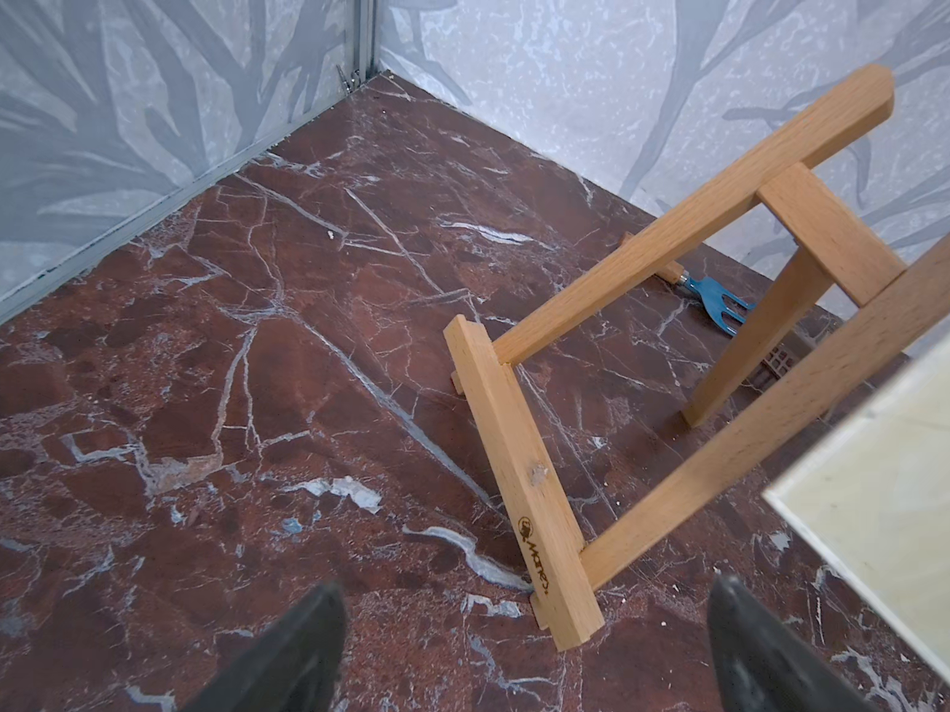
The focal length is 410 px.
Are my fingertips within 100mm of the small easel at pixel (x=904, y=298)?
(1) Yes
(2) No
2
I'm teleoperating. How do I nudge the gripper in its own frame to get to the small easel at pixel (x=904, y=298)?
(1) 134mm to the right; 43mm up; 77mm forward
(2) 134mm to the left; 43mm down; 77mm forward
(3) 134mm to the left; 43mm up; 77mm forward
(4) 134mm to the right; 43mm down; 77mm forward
1
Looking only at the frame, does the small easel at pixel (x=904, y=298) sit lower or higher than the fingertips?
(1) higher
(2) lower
1
